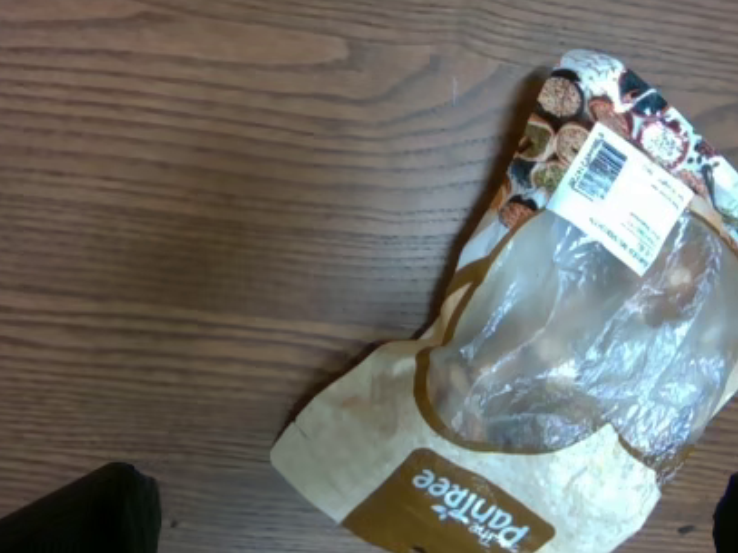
Query: Which of the surface at (x=84, y=287) and the surface at (x=615, y=174) is the camera farther from?
Result: It's the surface at (x=84, y=287).
Query: Which of the surface at (x=109, y=203) and the surface at (x=642, y=171) is the camera farther from?
Result: It's the surface at (x=109, y=203).
Query: Which of the surface at (x=581, y=227) and the surface at (x=69, y=55) is the camera farther from?
Result: It's the surface at (x=69, y=55).
Query: What's the as-the-crow-flies distance from the surface at (x=642, y=171) to the surface at (x=615, y=174) in inches?
Result: I get 0.4 inches.
Query: What's the z-distance of the surface at (x=341, y=376) from the camera in inches?
Result: Roughly 10.5 inches from the viewpoint.
Query: Measure the surface at (x=69, y=55) to the surface at (x=84, y=287), straight line. Use inches.
Result: Around 3.8 inches, point to point.
Query: How far is the surface at (x=109, y=203) away from the surface at (x=341, y=376) in inches?
Result: roughly 4.8 inches
